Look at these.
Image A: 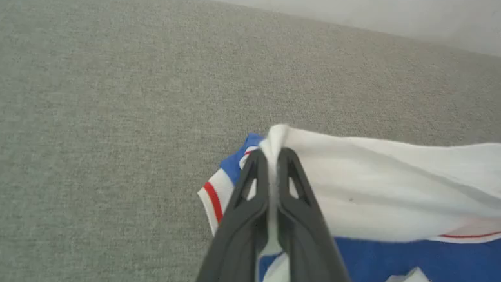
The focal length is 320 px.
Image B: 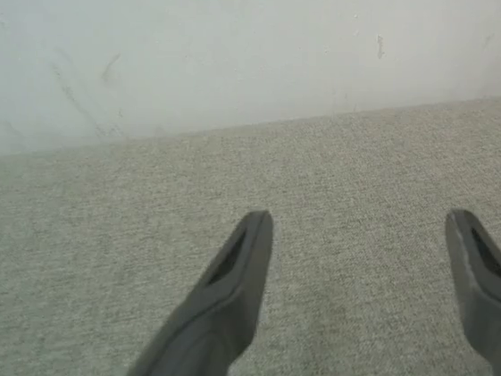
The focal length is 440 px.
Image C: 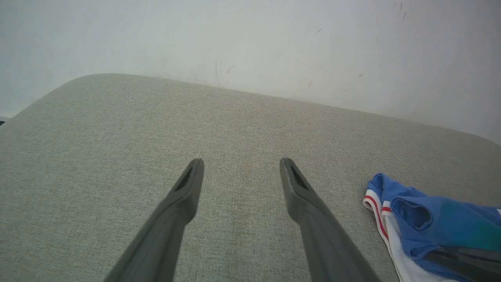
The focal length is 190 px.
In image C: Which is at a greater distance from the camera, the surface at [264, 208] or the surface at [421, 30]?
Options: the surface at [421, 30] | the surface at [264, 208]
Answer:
the surface at [421, 30]
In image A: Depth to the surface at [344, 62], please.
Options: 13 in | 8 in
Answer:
13 in
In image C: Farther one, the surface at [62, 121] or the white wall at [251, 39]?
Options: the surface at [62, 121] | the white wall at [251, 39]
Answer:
the white wall at [251, 39]
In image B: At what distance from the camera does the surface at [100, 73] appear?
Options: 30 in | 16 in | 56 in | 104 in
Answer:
16 in
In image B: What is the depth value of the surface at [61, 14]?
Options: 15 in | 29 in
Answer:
15 in
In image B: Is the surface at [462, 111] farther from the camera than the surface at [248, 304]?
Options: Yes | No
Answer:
Yes
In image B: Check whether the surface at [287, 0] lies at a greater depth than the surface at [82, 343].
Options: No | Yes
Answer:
Yes
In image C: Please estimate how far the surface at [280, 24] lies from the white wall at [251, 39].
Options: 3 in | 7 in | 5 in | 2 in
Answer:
3 in
